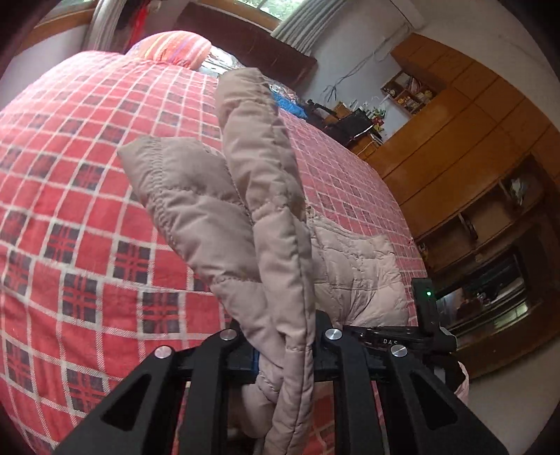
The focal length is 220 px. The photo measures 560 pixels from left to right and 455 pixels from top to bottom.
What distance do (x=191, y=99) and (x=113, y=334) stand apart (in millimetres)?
487

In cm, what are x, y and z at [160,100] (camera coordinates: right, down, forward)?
(-25.0, -28.8, 33.2)

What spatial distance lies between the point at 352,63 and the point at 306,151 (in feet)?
9.128

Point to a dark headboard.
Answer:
[245, 42]

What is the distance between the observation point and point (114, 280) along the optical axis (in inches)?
6.47

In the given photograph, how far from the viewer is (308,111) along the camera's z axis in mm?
2281

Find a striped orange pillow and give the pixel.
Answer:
(175, 47)

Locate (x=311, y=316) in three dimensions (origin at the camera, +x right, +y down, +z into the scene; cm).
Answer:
(1.3, 3.1, 7.9)

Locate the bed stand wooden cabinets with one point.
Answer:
(466, 147)

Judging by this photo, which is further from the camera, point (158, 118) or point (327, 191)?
point (327, 191)

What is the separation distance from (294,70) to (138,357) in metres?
2.943

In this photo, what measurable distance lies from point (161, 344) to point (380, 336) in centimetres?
25.1

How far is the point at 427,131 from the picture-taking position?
151.2 centimetres

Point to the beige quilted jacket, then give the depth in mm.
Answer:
(266, 196), 89 mm

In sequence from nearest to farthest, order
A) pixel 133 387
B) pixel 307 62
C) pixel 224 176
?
pixel 133 387 → pixel 224 176 → pixel 307 62

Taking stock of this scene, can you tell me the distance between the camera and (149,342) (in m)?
0.158

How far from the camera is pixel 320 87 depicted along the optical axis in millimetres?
2405

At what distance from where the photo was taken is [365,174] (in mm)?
828

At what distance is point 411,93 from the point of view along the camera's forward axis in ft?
6.614

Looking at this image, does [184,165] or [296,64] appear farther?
[296,64]

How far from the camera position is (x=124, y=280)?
0.171 meters
